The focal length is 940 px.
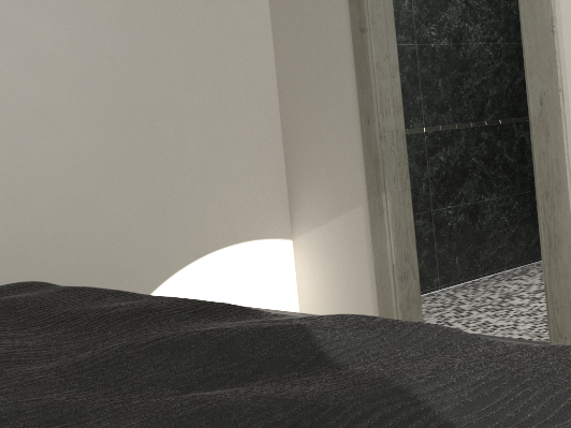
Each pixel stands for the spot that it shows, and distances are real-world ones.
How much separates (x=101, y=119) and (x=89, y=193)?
1.18 feet

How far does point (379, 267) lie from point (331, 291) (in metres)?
0.59

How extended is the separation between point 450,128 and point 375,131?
185 centimetres

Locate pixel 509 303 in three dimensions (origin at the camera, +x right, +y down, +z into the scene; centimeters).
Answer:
(130, 54, 549)

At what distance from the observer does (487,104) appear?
21.2ft

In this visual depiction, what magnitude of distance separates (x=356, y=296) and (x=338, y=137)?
2.68 ft

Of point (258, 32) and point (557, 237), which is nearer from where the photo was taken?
point (557, 237)

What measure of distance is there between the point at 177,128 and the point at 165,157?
0.54 ft

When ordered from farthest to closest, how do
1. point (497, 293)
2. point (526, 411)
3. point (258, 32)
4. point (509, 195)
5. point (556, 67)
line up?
point (509, 195) > point (497, 293) > point (258, 32) > point (556, 67) > point (526, 411)

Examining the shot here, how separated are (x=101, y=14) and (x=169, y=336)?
3424 millimetres

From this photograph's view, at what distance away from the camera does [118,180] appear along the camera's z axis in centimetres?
495

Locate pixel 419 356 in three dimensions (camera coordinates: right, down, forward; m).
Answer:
(0.20, 0.22, 1.45)

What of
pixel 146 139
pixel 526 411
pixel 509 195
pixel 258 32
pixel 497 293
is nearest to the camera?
pixel 526 411

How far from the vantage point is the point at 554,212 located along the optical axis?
134 inches

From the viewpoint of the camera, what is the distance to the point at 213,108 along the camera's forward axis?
206 inches

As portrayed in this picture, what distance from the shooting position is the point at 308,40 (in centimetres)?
505

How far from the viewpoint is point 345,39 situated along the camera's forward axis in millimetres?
4694

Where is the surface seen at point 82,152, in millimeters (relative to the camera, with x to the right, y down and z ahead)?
(-934, -301, 4843)

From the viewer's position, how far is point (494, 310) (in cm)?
534

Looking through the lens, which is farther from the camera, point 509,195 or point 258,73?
point 509,195

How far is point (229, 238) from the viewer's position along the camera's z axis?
5300 mm

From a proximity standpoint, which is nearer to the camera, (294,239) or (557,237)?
(557,237)

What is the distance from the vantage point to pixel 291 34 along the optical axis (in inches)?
205
